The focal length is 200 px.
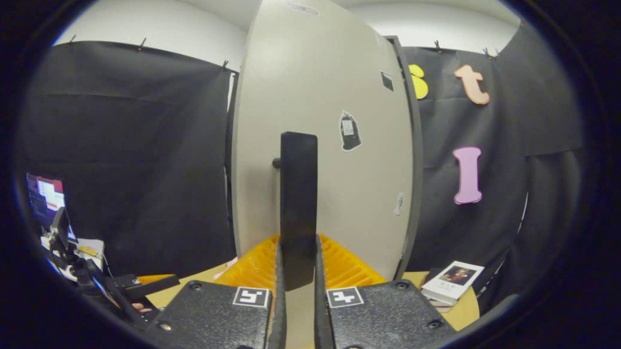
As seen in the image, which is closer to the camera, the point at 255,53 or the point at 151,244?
the point at 255,53

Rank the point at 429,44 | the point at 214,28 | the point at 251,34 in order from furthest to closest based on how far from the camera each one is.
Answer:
the point at 214,28
the point at 429,44
the point at 251,34

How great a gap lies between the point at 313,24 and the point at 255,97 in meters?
0.156

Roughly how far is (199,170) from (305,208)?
3.307ft

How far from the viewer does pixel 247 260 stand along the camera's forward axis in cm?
9.9

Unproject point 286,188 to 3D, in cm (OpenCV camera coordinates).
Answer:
(-1.5, 1.0, 11.7)

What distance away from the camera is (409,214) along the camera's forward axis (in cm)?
33.8

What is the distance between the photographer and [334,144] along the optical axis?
183 millimetres

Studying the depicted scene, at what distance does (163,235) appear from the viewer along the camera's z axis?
721mm

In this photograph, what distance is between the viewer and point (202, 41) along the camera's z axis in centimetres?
106.9

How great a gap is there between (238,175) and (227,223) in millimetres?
1098

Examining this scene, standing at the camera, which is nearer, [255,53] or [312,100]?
[255,53]

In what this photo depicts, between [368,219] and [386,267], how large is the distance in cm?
17.4

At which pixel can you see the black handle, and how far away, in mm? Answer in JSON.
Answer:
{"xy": [299, 200], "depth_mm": 122}

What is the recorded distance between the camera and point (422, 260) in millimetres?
733

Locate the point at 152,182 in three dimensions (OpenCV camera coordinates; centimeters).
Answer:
(-81.4, 6.6, 73.4)

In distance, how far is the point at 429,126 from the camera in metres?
0.716

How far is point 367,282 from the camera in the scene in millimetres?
79
